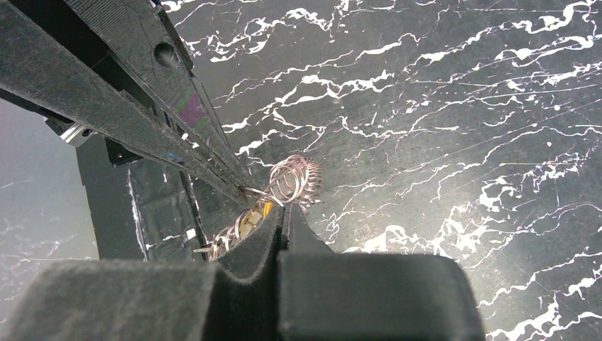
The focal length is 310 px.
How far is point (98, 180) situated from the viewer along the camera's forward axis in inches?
15.14

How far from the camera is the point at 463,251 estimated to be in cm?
33.0

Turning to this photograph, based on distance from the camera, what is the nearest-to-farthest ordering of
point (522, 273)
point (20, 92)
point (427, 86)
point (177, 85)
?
1. point (20, 92)
2. point (177, 85)
3. point (522, 273)
4. point (427, 86)

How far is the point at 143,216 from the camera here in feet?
1.211

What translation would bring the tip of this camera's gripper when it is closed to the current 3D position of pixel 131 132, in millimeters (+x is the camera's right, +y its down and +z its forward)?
(-57, -33, -33)

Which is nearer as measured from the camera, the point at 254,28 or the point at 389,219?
the point at 389,219

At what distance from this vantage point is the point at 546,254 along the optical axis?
323 millimetres

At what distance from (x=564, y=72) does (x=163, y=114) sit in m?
0.464

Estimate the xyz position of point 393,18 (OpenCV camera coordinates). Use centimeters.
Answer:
(12.4, -20.8, 41.2)

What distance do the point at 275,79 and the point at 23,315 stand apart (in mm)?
396

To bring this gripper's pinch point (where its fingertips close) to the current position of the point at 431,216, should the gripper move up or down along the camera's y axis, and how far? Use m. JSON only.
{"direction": "down", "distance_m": 0.030}

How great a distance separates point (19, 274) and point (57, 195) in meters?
0.099

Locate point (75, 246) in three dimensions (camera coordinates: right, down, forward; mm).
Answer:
(-271, 87, 366)

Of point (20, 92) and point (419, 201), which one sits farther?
point (419, 201)

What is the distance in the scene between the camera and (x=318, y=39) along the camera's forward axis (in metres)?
0.413

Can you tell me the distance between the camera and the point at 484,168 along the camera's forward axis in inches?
13.84

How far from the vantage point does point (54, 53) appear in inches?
3.56

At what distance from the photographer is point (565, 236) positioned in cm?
32.6

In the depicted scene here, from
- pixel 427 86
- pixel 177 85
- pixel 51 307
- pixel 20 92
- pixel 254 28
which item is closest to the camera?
pixel 51 307

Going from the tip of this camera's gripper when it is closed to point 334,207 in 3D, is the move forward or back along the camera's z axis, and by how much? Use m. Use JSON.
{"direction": "forward", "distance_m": 0.204}

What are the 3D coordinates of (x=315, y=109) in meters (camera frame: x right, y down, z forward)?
(0.018, -0.081, 0.387)

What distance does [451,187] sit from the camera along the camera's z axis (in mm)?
349

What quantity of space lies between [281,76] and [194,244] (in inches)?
9.26

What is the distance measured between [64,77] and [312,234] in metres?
0.093

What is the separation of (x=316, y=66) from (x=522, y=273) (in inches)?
13.21

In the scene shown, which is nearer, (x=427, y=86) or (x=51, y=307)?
(x=51, y=307)

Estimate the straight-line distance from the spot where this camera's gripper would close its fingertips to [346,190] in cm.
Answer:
21.7
